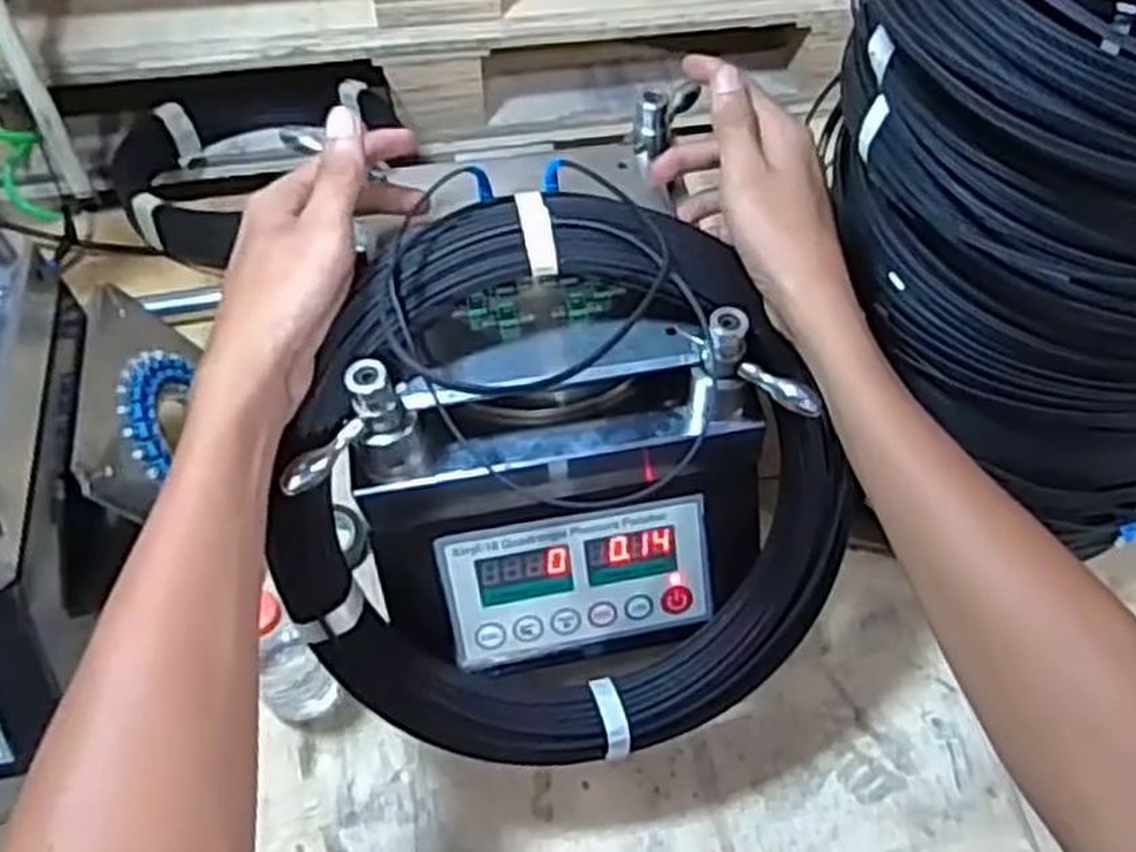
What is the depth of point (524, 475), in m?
0.483
